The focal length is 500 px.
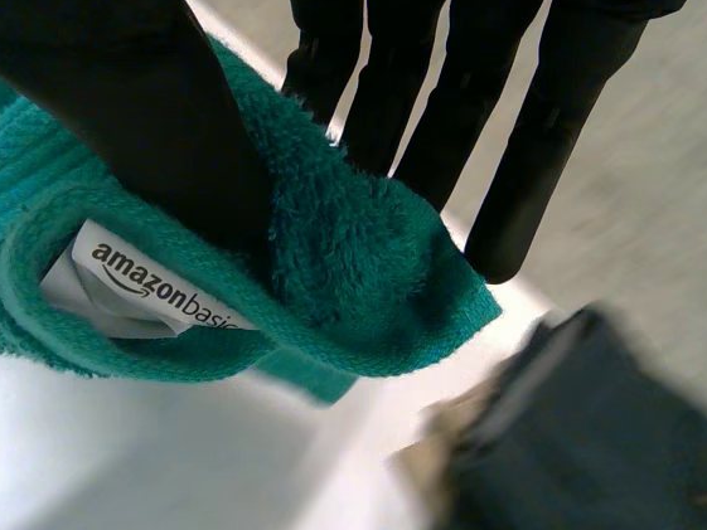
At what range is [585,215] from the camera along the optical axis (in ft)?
2.064

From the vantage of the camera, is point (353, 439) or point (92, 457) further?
point (353, 439)

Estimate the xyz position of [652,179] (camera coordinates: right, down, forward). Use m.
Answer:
(0.347, -0.100, 0.587)

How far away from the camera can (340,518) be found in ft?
0.872

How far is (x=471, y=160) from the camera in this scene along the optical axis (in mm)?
664

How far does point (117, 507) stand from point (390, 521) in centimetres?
14.9

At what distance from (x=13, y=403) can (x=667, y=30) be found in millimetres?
664

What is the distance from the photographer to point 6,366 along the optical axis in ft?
0.725

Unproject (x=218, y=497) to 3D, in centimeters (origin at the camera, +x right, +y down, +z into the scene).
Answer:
(-6.5, 11.2, 23.5)

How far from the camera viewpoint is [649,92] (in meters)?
0.562

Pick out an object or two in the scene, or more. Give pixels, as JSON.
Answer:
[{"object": "white label", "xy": [139, 288]}, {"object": "towel", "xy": [339, 257]}]

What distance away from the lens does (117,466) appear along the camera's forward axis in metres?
0.219

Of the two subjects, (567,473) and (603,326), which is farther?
(603,326)

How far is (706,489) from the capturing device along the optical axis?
0.305m

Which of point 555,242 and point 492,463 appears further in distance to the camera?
point 555,242

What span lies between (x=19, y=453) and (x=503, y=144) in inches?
23.62

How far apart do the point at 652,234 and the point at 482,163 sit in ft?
0.723

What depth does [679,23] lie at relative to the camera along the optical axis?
20.99 inches
